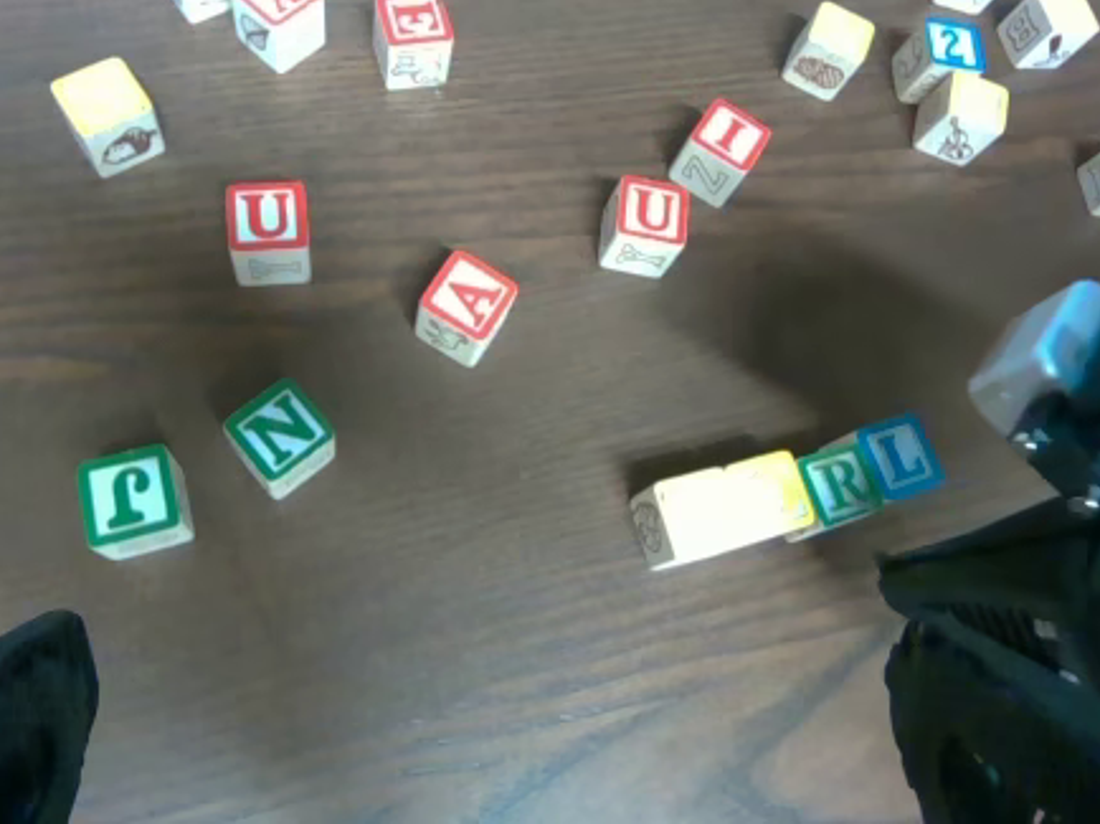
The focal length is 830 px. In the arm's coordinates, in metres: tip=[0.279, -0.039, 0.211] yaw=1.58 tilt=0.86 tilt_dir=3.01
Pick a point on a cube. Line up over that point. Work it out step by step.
Cube: pixel (133, 490)
Spot straight below the gripper: (380, 693)
Gap right in the image ~ -0.087 m
Gap up in the image ~ 0.061 m
Image right, in the arm's axes = (cos(yaw), sin(yaw)) = (cos(1.58), sin(1.58)) = (-0.009, 1.000)
Image up, in the arm's axes = (-sin(yaw), cos(yaw)) = (-1.000, -0.009)
Move = gap right * image right + gap up * image up = -0.087 * (-0.009, 1.000) + 0.061 * (-1.000, -0.009) = (-0.060, -0.088) m
New position = tip + move = (0.279, -0.039) + (-0.060, -0.088) = (0.219, -0.127) m
Distance to move = sqrt((-0.060)**2 + (-0.088)**2) = 0.107 m
Lined up before the move (within 0.02 m)? 0.107 >= 0.02, so no
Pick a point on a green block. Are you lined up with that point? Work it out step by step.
Green block: pixel (280, 429)
Spot straight below the gripper: (380, 693)
Gap right in the image ~ -0.041 m
Gap up in the image ~ 0.085 m
Image right, in the arm's axes = (cos(yaw), sin(yaw)) = (cos(1.58), sin(1.58)) = (-0.009, 1.000)
Image up, in the arm's axes = (-sin(yaw), cos(yaw)) = (-1.000, -0.009)
Move = gap right * image right + gap up * image up = -0.041 * (-0.009, 1.000) + 0.085 * (-1.000, -0.009) = (-0.085, -0.042) m
New position = tip + move = (0.279, -0.039) + (-0.085, -0.042) = (0.194, -0.081) m
Distance to move = sqrt((-0.085)**2 + (-0.042)**2) = 0.095 m
Lined up (within 0.02 m)? 0.095 >= 0.02, so no
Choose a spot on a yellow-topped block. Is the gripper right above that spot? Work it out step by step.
Yellow-topped block: pixel (100, 92)
Spot straight below the gripper: (380, 693)
Gap right in the image ~ -0.125 m
Gap up in the image ~ 0.218 m
Image right, in the arm's axes = (cos(yaw), sin(yaw)) = (cos(1.58), sin(1.58)) = (-0.009, 1.000)
Image up, in the arm's axes = (-sin(yaw), cos(yaw)) = (-1.000, -0.009)
Move = gap right * image right + gap up * image up = -0.125 * (-0.009, 1.000) + 0.218 * (-1.000, -0.009) = (-0.217, -0.127) m
New position = tip + move = (0.279, -0.039) + (-0.217, -0.127) = (0.062, -0.166) m
Distance to move = sqrt((-0.217)**2 + (-0.127)**2) = 0.251 m
Lined up (within 0.02 m)? 0.251 >= 0.02, so no
